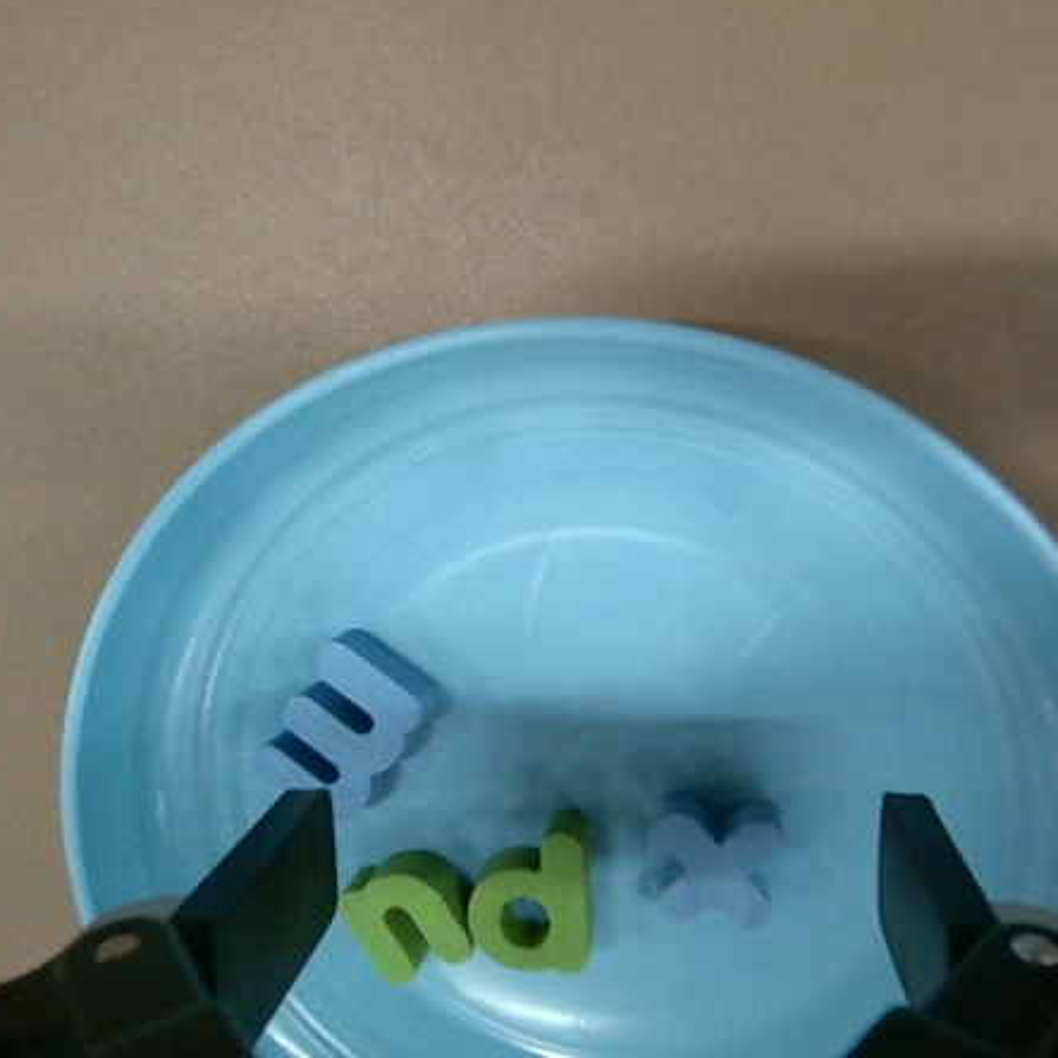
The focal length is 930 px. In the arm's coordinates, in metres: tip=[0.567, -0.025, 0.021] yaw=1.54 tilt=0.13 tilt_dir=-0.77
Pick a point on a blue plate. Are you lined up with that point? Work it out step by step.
Blue plate: at (674, 557)
Spot straight below the gripper: (622, 785)
Error right in the image: about 0.013 m
Error up in the image: about 0.048 m
Image right, in the arm's axes = (cos(yaw), sin(yaw)) = (cos(1.54), sin(1.54)) = (0.031, 1.000)
Image up, in the arm's axes = (-sin(yaw), cos(yaw)) = (-1.000, 0.031)
Move = error right * image right + error up * image up = 0.013 * (0.031, 1.000) + 0.048 * (-1.000, 0.031) = (-0.048, 0.014) m
Target = tip + move = (0.567, -0.025) + (-0.048, 0.014) = (0.519, -0.011) m
Distance to move = sqrt((-0.048)^2 + 0.014^2) = 0.050 m
Lined up (within 0.02 m)? 0.050 >= 0.02, so no
